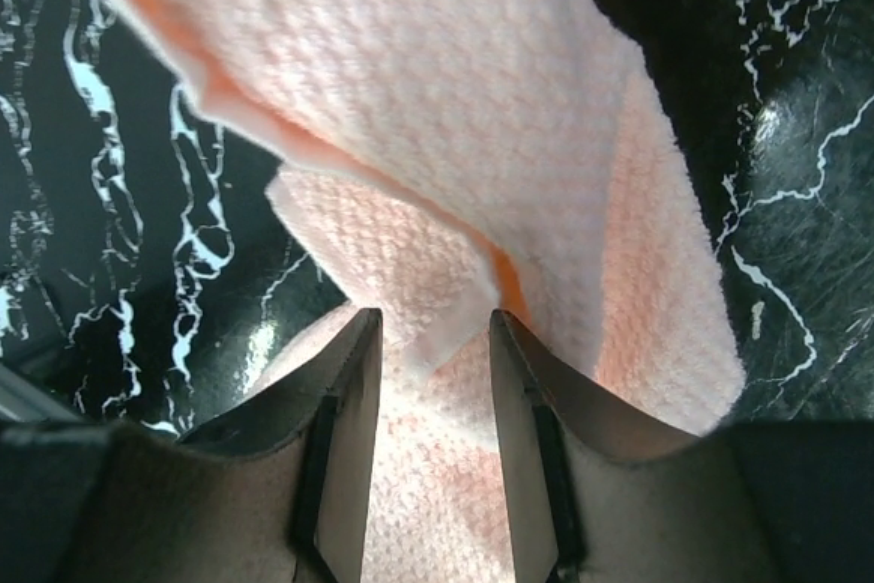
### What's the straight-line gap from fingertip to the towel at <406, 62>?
64 millimeters away.

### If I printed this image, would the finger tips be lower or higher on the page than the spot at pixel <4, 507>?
The finger tips are higher in the image.

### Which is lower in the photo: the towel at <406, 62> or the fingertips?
In the photo, the fingertips appear lower than the towel at <406, 62>.

